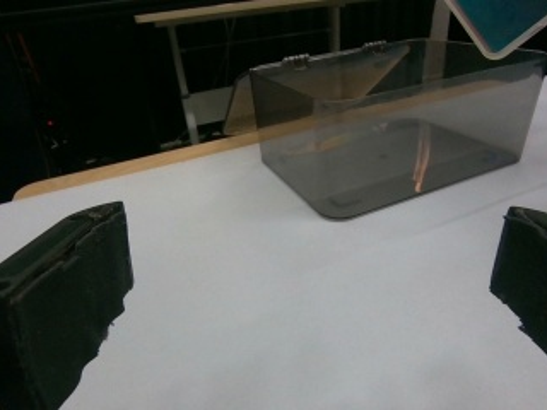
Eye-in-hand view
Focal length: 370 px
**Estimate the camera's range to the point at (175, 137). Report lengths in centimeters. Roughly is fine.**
179 cm or so.

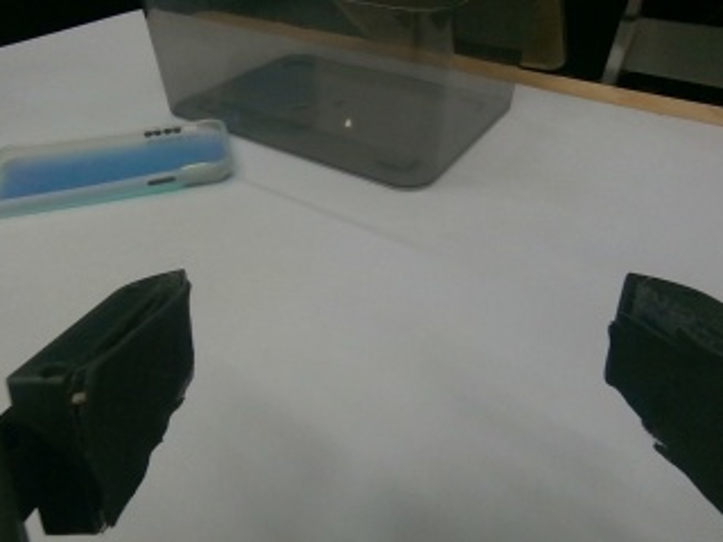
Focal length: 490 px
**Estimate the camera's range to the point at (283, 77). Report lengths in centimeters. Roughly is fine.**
29 cm or so.

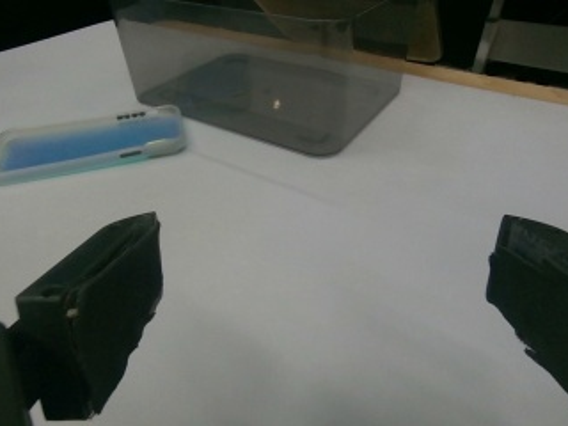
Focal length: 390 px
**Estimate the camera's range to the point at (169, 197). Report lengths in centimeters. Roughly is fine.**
26 cm or so.

